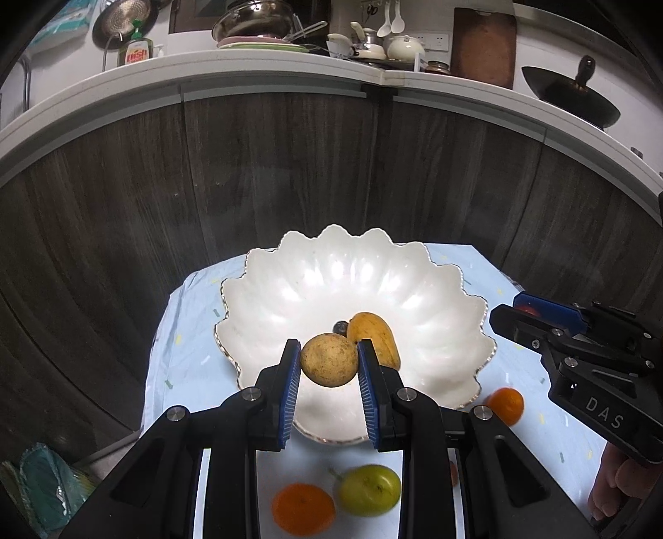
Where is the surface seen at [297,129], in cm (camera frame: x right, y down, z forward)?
(-5.8, -27.6, 40.3)

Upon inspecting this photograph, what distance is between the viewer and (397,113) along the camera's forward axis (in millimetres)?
472

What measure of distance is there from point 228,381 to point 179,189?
11.08 inches

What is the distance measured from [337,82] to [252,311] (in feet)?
1.502

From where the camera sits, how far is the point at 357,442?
0.147 meters

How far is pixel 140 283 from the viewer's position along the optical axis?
0.336 meters

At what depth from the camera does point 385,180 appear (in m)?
0.588

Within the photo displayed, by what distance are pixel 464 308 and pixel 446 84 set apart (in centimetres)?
42.1

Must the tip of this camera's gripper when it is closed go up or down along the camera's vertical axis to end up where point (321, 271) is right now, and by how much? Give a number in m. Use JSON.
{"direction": "up", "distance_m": 0.048}

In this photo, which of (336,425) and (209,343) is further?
(209,343)

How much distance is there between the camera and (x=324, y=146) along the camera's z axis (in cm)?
46.6

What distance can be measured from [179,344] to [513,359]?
16.45 inches

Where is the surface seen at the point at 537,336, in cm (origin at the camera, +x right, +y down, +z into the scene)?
(10.5, 2.8, 9.5)

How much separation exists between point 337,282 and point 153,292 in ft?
1.026

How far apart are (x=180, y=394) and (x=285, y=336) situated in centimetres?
13.4

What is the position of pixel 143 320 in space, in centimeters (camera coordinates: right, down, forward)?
(-33.4, 6.9, 36.6)

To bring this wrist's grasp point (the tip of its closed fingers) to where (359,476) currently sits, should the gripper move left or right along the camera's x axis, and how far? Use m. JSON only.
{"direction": "right", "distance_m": 0.022}

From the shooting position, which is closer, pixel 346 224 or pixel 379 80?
pixel 379 80

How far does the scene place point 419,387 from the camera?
0.758 feet

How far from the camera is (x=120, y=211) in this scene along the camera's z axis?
261 mm

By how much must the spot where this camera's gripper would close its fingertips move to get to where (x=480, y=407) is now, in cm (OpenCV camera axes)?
(5.0, 0.6, -6.5)

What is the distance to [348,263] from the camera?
34.9cm

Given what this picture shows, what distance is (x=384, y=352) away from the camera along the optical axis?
233 millimetres

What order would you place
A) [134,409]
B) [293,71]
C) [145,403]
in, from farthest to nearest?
[134,409]
[293,71]
[145,403]

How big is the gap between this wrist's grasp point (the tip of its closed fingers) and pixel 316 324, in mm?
167

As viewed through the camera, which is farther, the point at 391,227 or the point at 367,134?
the point at 391,227

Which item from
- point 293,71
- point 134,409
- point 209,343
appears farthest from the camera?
point 134,409
